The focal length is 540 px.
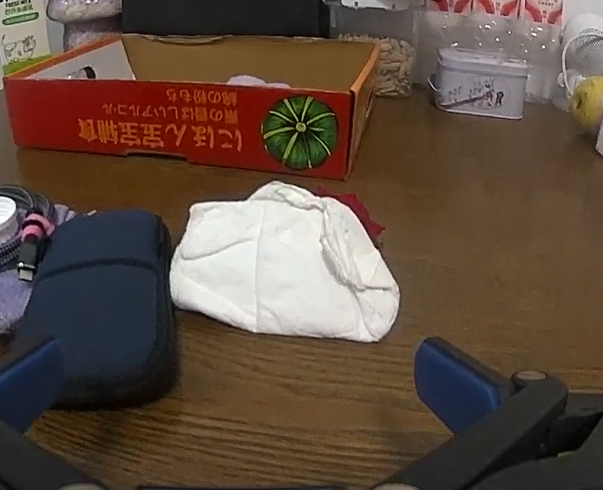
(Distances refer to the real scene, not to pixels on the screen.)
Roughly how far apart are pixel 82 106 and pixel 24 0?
1.007 ft

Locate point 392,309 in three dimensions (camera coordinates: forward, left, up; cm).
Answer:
(25.6, -4.4, -3.1)

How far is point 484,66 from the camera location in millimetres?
551

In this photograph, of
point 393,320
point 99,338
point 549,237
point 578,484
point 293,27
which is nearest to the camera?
point 578,484

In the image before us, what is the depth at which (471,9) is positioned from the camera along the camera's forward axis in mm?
598

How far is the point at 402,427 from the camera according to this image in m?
0.211

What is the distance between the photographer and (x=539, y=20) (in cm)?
58.3

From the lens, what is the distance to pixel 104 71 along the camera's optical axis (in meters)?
0.587

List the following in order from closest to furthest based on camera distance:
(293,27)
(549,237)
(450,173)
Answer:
(549,237) → (450,173) → (293,27)

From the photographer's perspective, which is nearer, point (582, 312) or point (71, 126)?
point (582, 312)

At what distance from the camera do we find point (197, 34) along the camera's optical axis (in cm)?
61.1

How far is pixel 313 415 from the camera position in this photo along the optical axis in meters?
0.216

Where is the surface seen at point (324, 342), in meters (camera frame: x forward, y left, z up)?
(0.256, -0.011, -0.047)

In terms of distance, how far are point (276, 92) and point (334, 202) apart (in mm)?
146

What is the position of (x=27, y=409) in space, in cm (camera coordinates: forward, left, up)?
(10.2, 5.8, -3.7)

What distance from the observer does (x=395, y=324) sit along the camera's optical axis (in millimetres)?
269

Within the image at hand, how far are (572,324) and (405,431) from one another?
0.124 meters

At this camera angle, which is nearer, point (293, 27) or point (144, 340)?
point (144, 340)

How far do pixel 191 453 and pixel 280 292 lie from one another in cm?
9.3

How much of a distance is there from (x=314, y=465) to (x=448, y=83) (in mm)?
482

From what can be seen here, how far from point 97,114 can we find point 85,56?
0.176m

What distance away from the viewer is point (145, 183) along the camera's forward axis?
399mm

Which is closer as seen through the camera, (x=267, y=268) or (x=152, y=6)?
(x=267, y=268)
